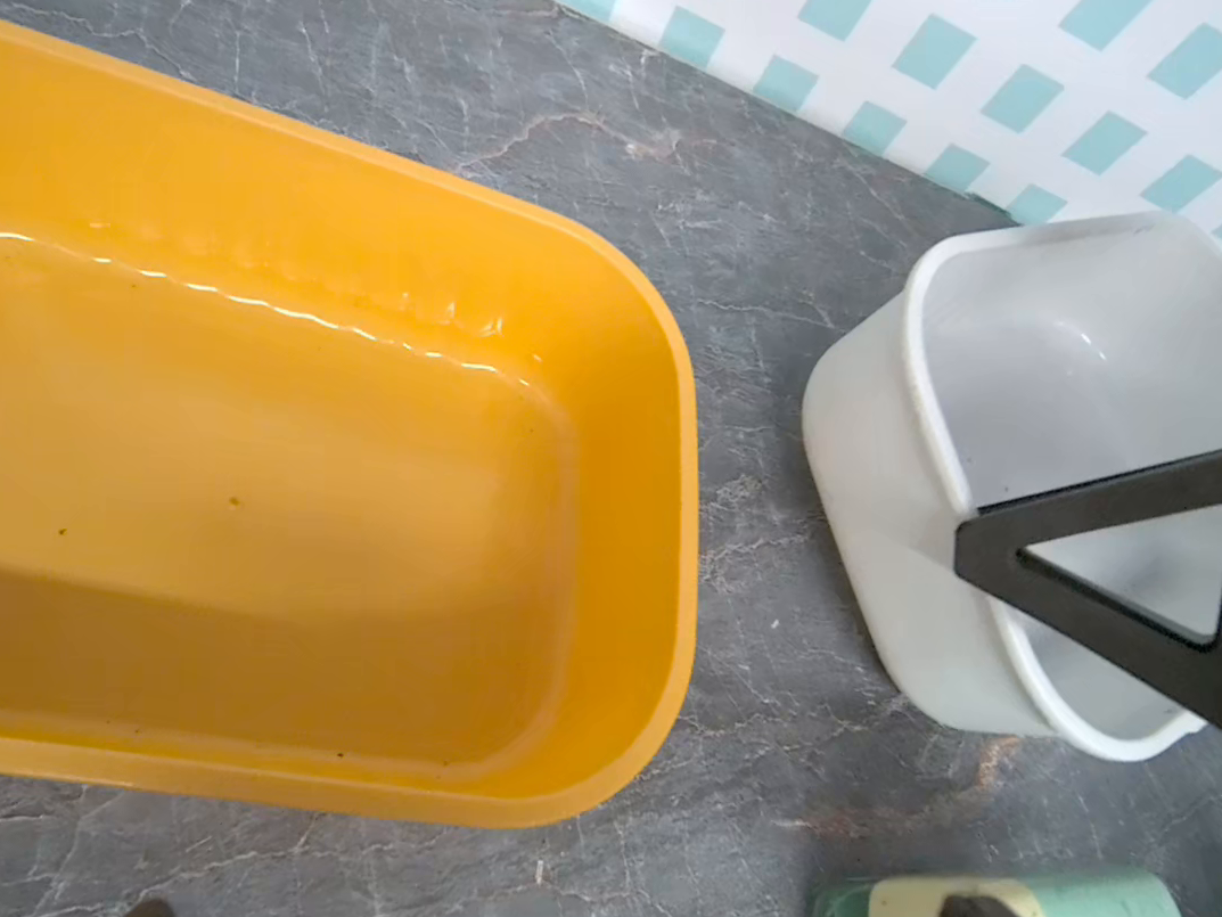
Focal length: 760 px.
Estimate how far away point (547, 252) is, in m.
0.235
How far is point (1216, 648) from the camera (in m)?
0.174
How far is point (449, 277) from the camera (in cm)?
24.5
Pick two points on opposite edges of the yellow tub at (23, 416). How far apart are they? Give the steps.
Real span ≈ 16.5 cm
Opposite edges: (37, 774), (120, 63)
Span in pixels = √((120 − 37)² + (774 − 63)²) = 716 px
